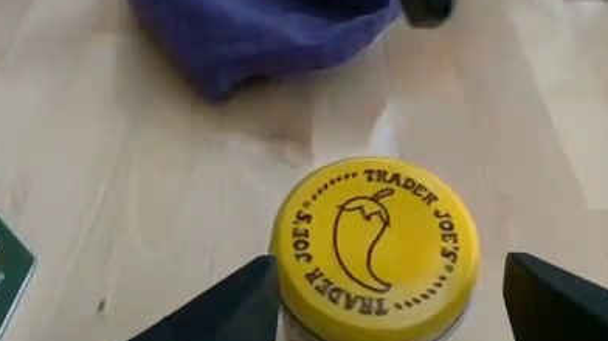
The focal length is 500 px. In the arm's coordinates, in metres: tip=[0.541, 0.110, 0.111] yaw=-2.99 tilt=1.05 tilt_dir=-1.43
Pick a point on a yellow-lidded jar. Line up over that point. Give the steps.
Yellow-lidded jar: pixel (376, 250)
Going straight down, the gripper lands at: (388, 279)
Error right in the picture ≈ -0.002 m
Error up in the picture ≈ 0.007 m
Picture right, in the arm's axes = (cos(yaw), sin(yaw)) = (cos(-2.99), sin(-2.99)) = (-0.989, -0.151)
Picture up, in the arm's axes = (-sin(yaw), cos(yaw)) = (0.151, -0.989)
Move = error right × picture right + error up × picture up = -0.002 × (-0.989, -0.151) + 0.007 × (0.151, -0.989) = (0.003, -0.007) m
Target = tip + move = (0.541, 0.110) + (0.003, -0.007) = (0.544, 0.103) m
Length of the move = √(0.003² + (-0.007)²) = 0.008 m
Lined up before the move (within 0.02 m)? 0.008 < 0.02, so yes
